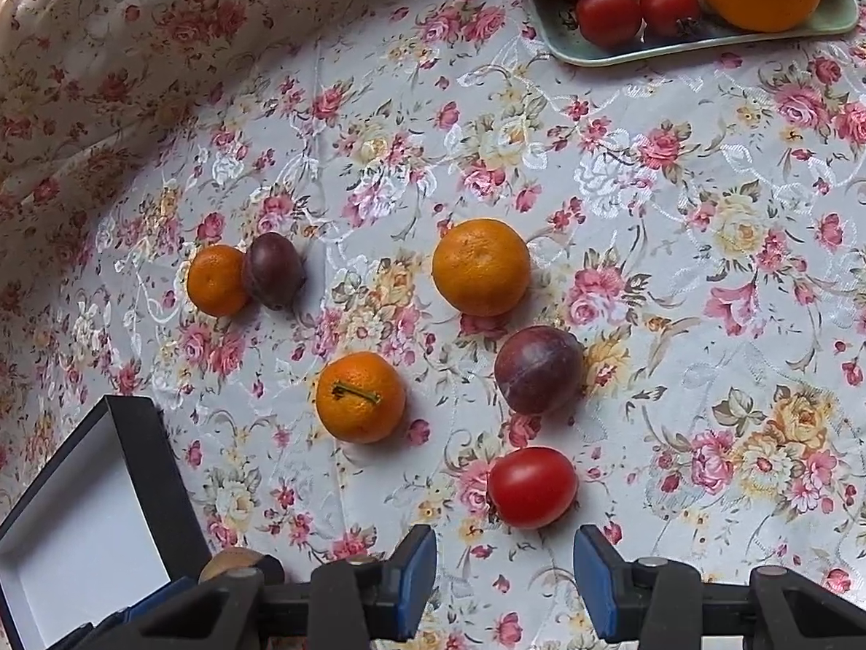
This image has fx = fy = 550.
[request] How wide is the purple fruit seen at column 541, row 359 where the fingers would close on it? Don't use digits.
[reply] four centimetres
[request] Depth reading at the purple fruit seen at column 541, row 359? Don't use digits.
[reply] twenty-one centimetres
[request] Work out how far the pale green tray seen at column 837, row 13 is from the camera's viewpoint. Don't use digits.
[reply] twenty centimetres
